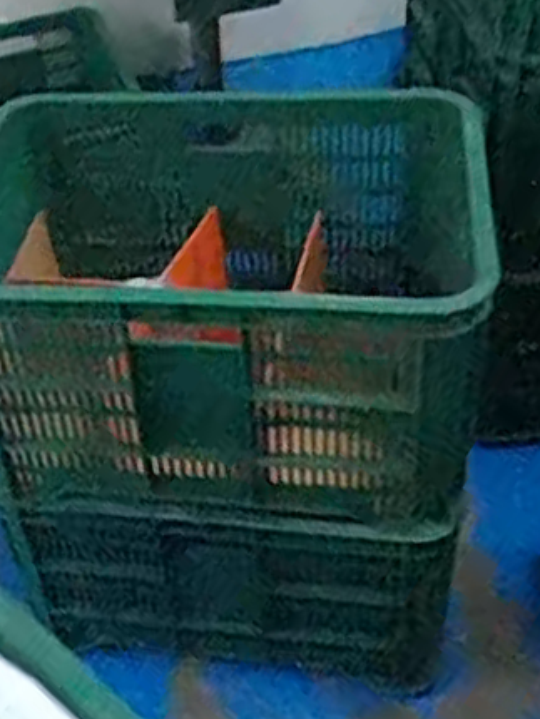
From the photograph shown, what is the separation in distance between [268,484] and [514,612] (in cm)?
41.3

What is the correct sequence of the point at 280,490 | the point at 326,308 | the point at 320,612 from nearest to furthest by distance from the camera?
the point at 326,308 → the point at 280,490 → the point at 320,612

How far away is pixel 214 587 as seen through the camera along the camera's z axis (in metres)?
1.140

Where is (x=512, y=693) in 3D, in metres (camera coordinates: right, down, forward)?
(0.273, 0.382, 1.235)

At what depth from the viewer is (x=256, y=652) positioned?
1197 millimetres

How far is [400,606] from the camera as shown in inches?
44.14

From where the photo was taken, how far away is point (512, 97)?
1.197m

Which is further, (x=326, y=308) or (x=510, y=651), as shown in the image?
(x=510, y=651)

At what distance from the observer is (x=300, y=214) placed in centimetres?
118.3

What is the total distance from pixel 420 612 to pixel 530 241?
19.42 inches

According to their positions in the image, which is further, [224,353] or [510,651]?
[510,651]

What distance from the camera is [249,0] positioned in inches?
68.81

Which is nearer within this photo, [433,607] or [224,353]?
[224,353]

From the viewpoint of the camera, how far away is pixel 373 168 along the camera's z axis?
1116mm

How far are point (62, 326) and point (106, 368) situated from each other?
2.43 inches

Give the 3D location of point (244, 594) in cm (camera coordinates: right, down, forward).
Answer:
(-3.0, 26.0, 114.6)

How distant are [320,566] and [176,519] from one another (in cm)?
16.0

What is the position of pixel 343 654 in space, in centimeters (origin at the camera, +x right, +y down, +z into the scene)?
(8.1, 34.1, 121.7)

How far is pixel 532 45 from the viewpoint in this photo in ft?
3.670

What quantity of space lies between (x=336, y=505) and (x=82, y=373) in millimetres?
286

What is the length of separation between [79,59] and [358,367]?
1246mm

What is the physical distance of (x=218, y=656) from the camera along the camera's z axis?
3.949 ft

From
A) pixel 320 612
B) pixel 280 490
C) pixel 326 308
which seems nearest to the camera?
pixel 326 308
